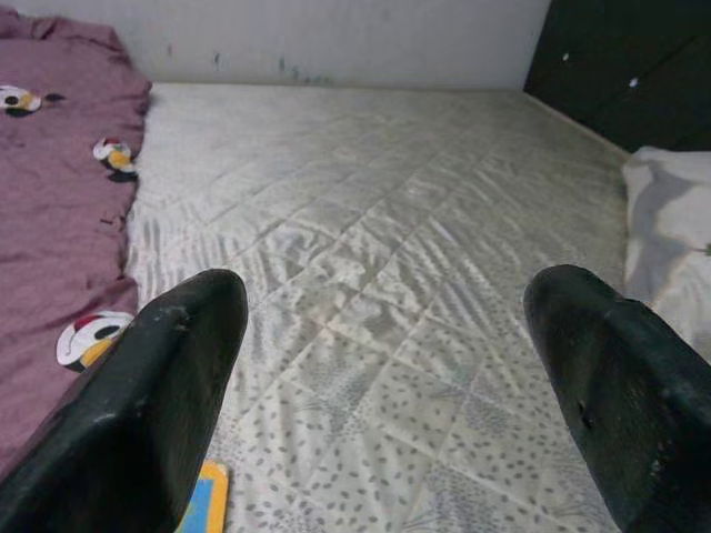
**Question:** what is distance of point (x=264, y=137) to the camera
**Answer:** 100.3 cm

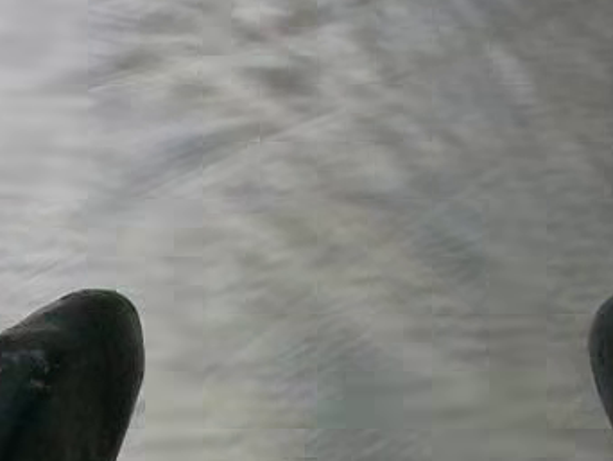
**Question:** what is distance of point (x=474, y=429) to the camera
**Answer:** 28.7 cm

